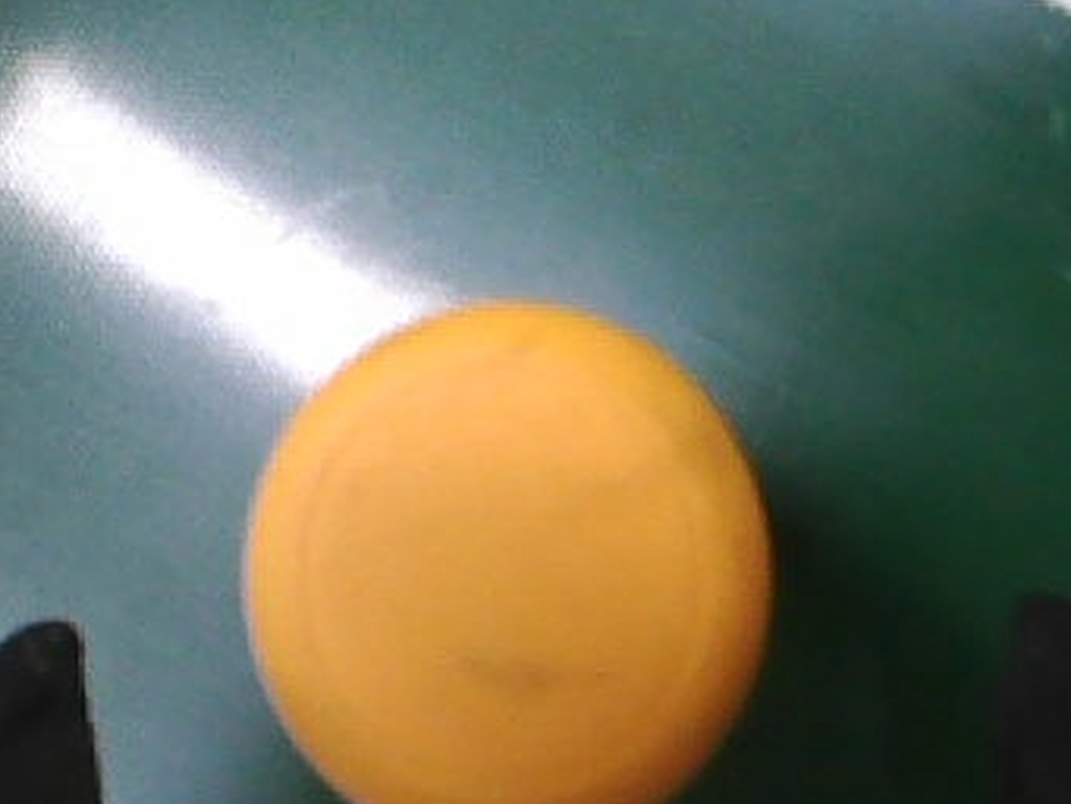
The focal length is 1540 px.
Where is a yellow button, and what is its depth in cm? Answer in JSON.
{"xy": [507, 548], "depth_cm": 11.9}
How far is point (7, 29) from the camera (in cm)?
19.4
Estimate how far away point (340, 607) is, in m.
0.12
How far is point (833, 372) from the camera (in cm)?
18.1
